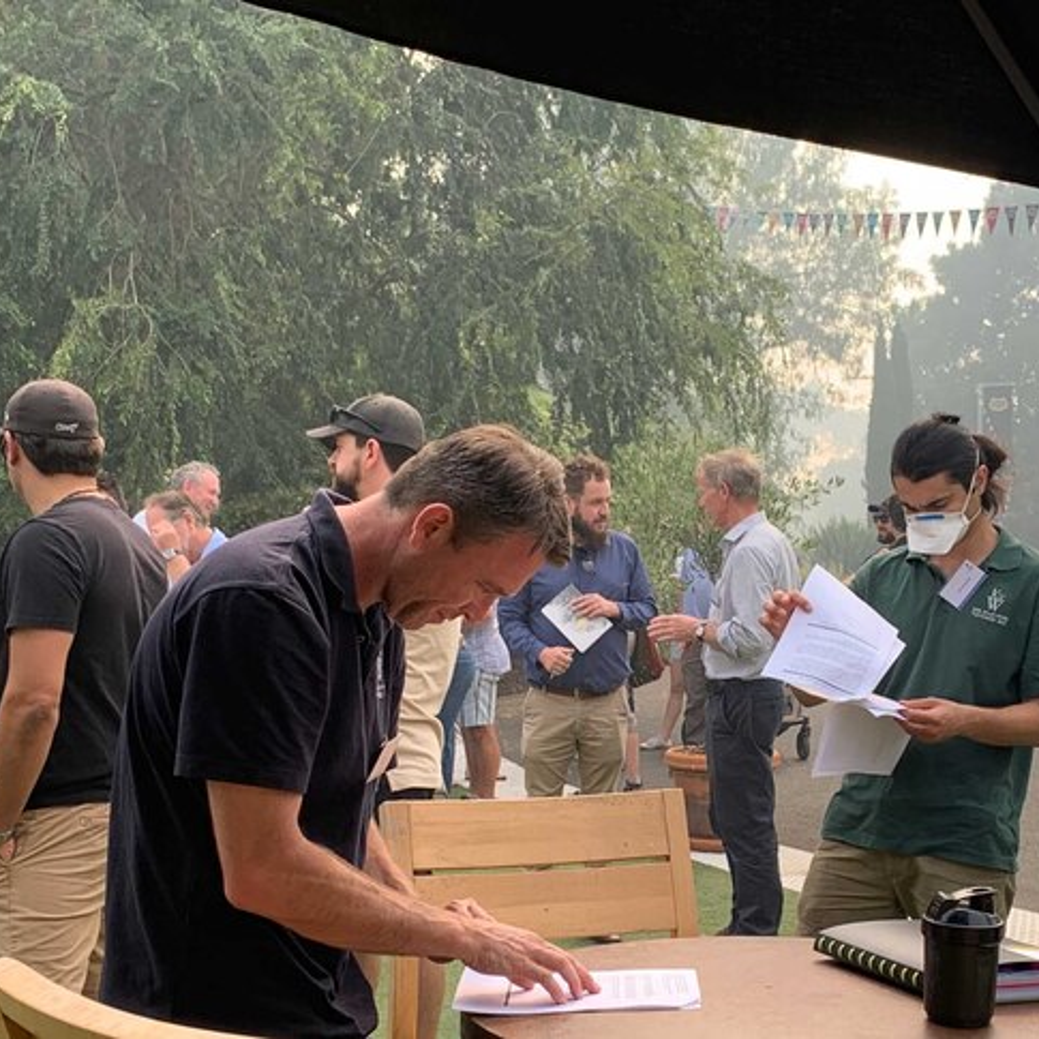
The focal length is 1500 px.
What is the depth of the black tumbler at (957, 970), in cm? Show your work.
Opposite edges: (961, 908), (961, 1031)
True span ≈ 20.0 cm
Span in pixels = 1031 − 908 = 123 px
Distance = focal length × true span / span in pixels = 1500 × 20.0 / 123 = 243.9 cm
